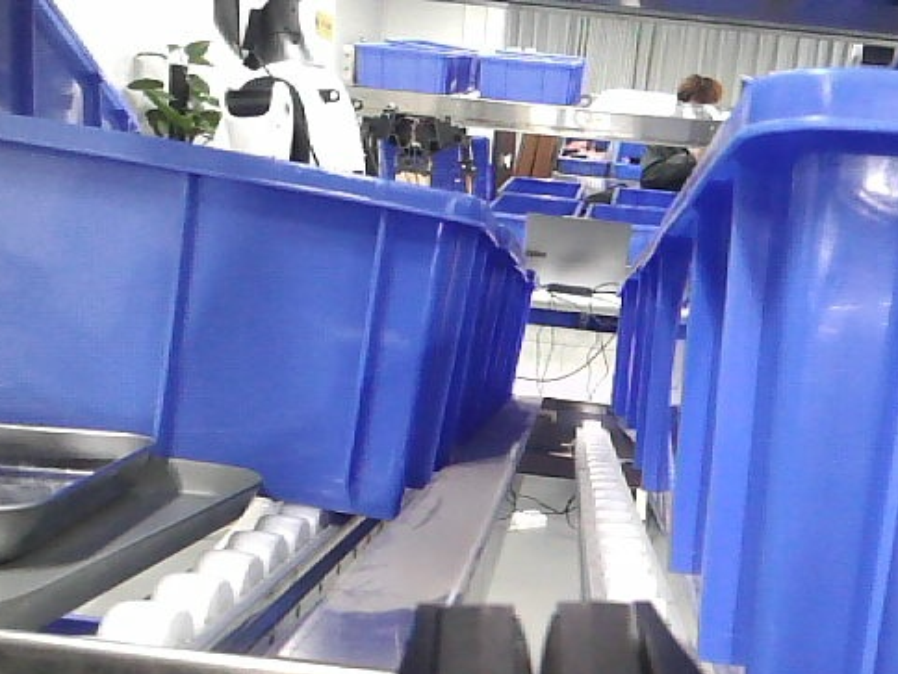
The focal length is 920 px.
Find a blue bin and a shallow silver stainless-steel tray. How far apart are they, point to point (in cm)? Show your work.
Blue bin: pixel (264, 324), depth ≈ 47.0 cm
Shallow silver stainless-steel tray: pixel (8, 483), depth ≈ 44.3 cm
Difference in the image plane ≈ 13.9 cm
Depth difference = 47.0 − 44.3 = 2.7 cm
Distance = √(difference in the image plane² + depth difference²) = √(13.9² + 2.7²) = 14.2 cm
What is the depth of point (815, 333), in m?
0.229
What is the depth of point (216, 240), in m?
0.462
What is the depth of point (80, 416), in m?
0.483
